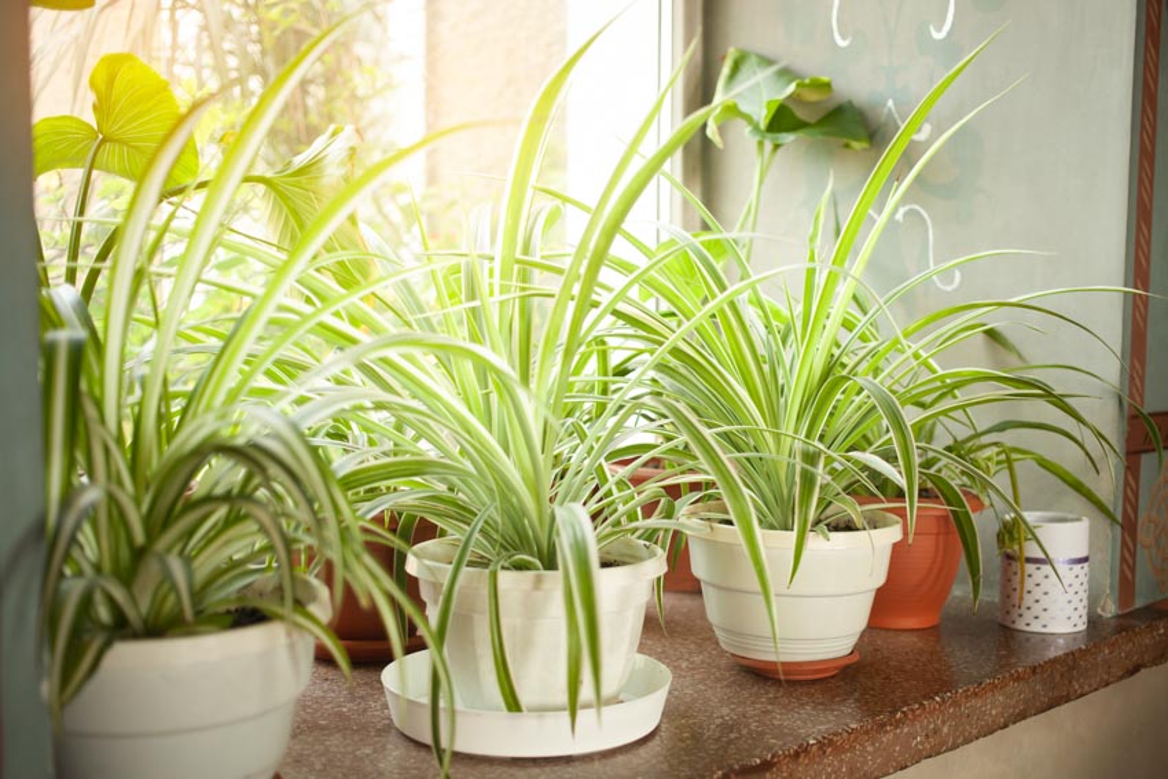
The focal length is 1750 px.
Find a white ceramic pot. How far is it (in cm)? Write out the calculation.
Location: (537, 624)
Opposite edges: (430, 616), (642, 618)
Apparent span = √((642 - 430)² + (618 - 616)²) = 212 px
Actual span ≈ 14.0 cm
Distance = focal length · actual span / apparent span = 1750 · 14.0 / 212 = 115.6 cm
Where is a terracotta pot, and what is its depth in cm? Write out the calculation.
Location: (367, 620)
Opposite edges: (349, 658), (419, 521)
Apparent span = √((419 - 349)² + (658 - 521)²) = 154 px
Actual span ≈ 12.0 cm
Distance = focal length · actual span / apparent span = 1750 · 12.0 / 154 = 136.4 cm
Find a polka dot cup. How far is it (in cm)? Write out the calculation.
Location: (1043, 579)
Opposite edges: (1032, 632), (1067, 514)
Apparent span = √((1067 - 1032)² + (632 - 514)²) = 123 px
Actual span ≈ 10.6 cm
Distance = focal length · actual span / apparent span = 1750 · 10.6 / 123 = 150.8 cm
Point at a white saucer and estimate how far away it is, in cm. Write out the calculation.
Location: (529, 724)
Opposite edges: (389, 710), (658, 719)
Apparent span = √((658 - 389)² + (719 - 710)²) = 269 px
Actual span ≈ 18.1 cm
Distance = focal length · actual span / apparent span = 1750 · 18.1 / 269 = 117.8 cm
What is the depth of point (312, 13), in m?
1.642
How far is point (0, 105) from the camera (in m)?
0.912
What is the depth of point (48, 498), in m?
0.944
